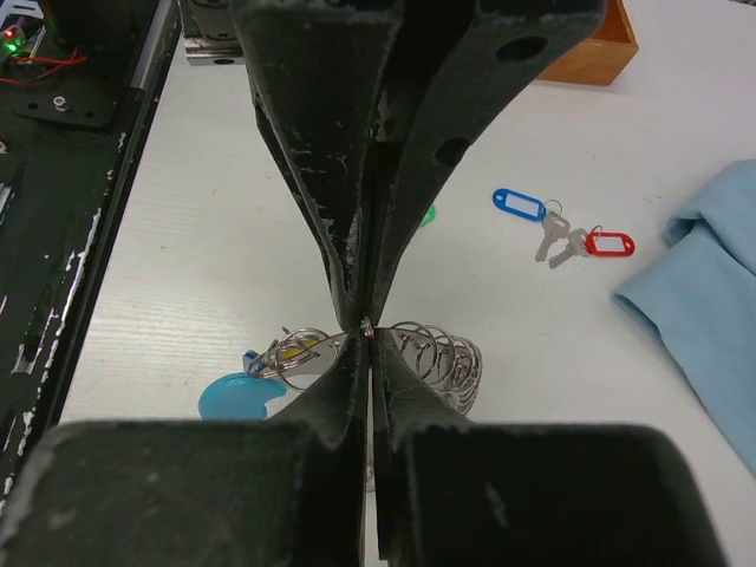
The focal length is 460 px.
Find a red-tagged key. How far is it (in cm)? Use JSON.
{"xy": [603, 242], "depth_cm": 39.7}
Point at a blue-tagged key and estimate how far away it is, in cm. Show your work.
Location: (515, 203)
Opposite edges: (492, 194), (545, 213)
Span in pixels = √((545 - 492)² + (213 - 194)²) = 56 px
Real span ≈ 4.9 cm
Depth = focal length × real span / span in pixels = 460 × 4.9 / 56 = 40.2 cm
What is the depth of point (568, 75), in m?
0.46
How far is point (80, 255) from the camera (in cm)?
31.4
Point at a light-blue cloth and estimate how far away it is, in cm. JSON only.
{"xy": [693, 300], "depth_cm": 35.0}
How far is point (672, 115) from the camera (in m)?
0.48
